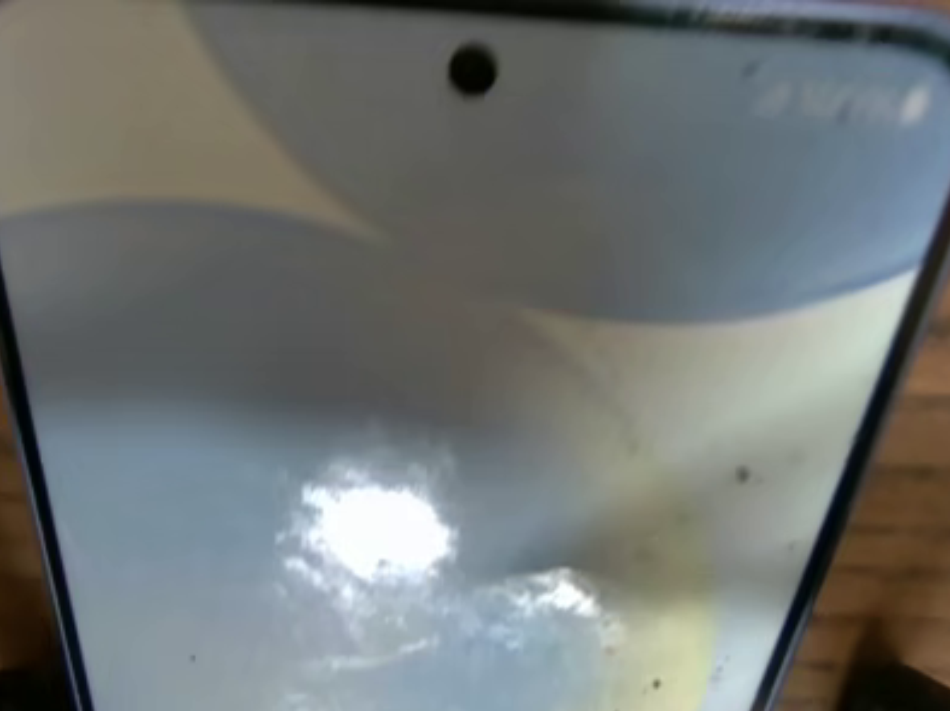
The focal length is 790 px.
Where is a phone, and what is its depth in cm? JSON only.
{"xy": [466, 268], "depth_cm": 6.4}
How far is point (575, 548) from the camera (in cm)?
7.7
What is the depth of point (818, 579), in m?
0.084
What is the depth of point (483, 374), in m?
0.068
